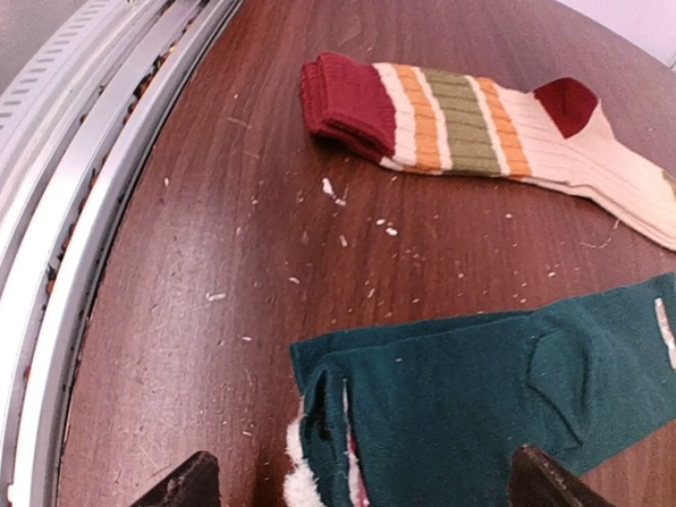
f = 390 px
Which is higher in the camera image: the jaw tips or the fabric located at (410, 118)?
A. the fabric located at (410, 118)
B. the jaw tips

A

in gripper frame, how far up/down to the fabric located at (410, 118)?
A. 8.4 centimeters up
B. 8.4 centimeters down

A

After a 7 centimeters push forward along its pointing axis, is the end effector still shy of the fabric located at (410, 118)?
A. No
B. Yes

B

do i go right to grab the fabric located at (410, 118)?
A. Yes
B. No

A

